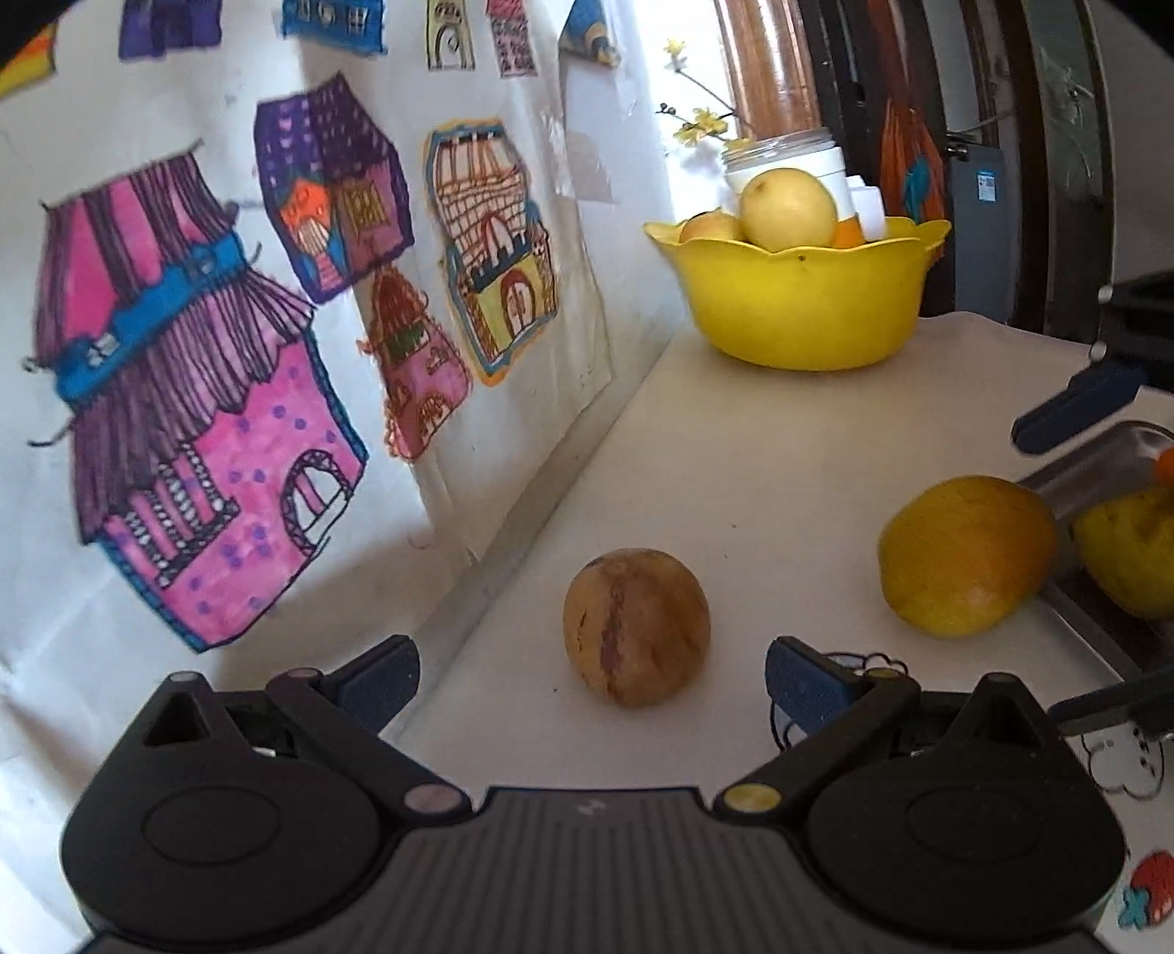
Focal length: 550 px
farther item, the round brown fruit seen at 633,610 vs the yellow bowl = the yellow bowl
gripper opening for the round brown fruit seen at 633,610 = 46 millimetres
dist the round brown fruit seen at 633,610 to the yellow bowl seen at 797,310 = 227 millimetres
